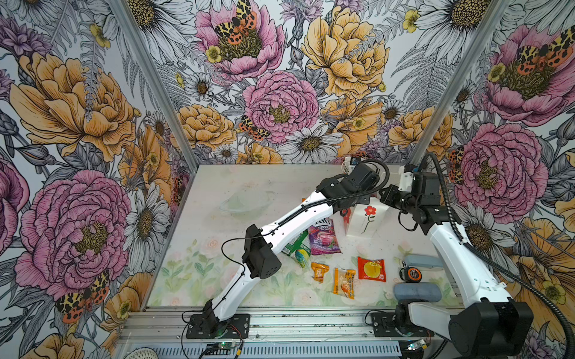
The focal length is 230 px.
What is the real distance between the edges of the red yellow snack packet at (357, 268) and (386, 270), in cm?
10.7
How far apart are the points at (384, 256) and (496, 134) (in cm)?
57.4
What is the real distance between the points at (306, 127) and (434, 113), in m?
0.586
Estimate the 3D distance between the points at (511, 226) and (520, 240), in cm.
4.4
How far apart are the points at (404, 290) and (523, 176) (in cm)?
51.0
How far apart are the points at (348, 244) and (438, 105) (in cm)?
72.8
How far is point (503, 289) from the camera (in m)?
0.420
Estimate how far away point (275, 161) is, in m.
1.254
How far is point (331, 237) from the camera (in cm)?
92.2
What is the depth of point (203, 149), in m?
1.181
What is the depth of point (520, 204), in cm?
68.3
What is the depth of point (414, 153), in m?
1.210
